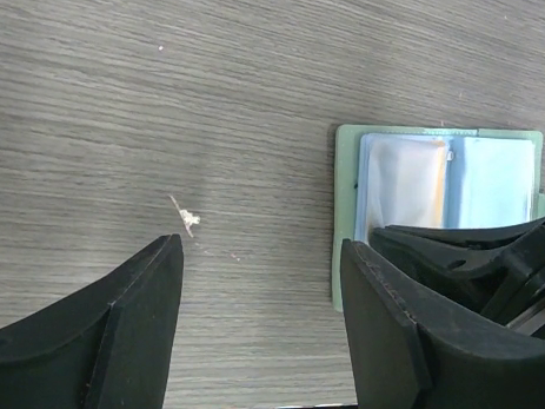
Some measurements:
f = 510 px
How far into the scene is pixel [2, 118], counting from the camera in cm? A rough figure will do. Just the number. -> 22
i need the depth for pixel [261, 169]
Report lengths in cm. A rough figure will do. Just the number. -> 27
Which one is more distant from the lens: pixel [211, 54] or pixel [409, 132]? -> pixel [409, 132]
Need the farther of pixel [510, 344] and pixel [221, 275] from the camera. -> pixel [221, 275]
What is the distance between the camera and pixel [66, 183] in cm? A rough figure will do. Just the number. -> 23
I'm wondering how far pixel [2, 118] is from pixel [211, 54]. Report lengths in cm. A rough figure will do. Just the number. -> 10
